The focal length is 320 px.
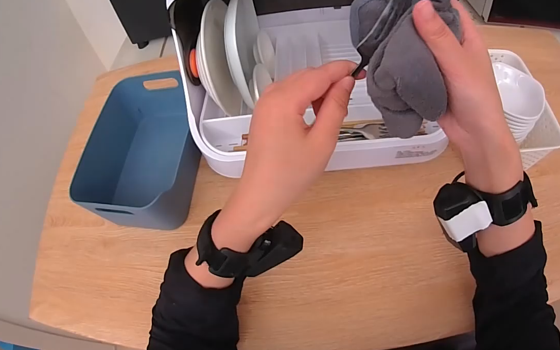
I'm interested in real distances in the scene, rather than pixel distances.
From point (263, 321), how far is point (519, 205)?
0.309m

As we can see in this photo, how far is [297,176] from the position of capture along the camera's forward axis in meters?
0.224

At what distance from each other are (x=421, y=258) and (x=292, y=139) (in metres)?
0.259

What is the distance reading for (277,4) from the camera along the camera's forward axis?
0.548 metres

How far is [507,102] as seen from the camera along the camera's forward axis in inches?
13.63

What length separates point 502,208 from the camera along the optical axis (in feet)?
0.717

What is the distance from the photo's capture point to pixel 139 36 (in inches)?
34.32

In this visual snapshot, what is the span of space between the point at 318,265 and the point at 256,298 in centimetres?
9.0

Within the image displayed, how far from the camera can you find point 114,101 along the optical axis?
1.587 feet

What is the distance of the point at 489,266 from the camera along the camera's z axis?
26.9 cm

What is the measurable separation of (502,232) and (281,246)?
0.214 m

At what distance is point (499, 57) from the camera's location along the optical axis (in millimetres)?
401

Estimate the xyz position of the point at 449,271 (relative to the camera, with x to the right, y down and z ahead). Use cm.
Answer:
(20.9, 12.5, 34.2)

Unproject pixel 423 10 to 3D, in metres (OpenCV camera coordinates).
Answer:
(0.092, -0.106, 0.169)

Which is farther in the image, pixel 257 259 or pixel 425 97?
pixel 257 259

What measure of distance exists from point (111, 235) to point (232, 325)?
271 millimetres

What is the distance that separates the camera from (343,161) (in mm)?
418

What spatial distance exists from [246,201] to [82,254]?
395 millimetres

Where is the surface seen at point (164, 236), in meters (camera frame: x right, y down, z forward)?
(-0.171, 0.091, 0.440)
